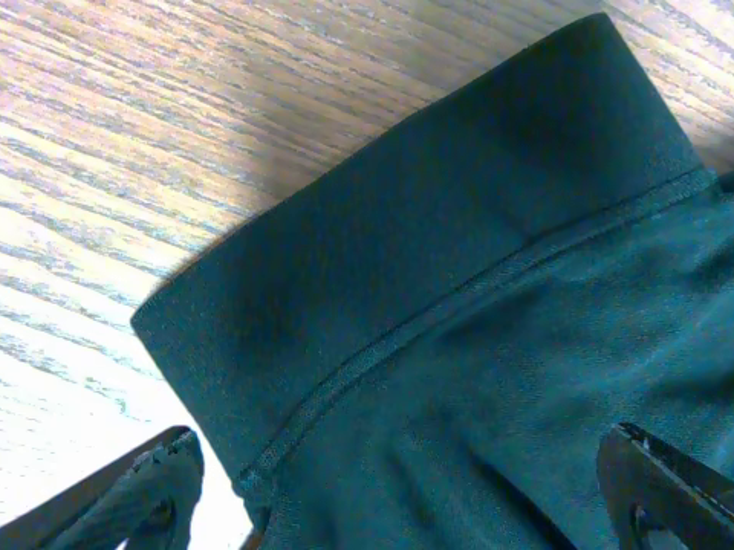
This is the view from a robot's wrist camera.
Operator: what depth is the point at (291, 440) at
Robot: 17 centimeters
Operator: Give the depth of the point at (445, 507) relative to the camera.
Robot: 18 centimeters
Operator: Where along the depth axis is the point at (118, 251), counting from the camera?
Robot: 17 centimeters
Operator: Compute the depth of the point at (285, 77) in camera coordinates.
Robot: 17 centimeters
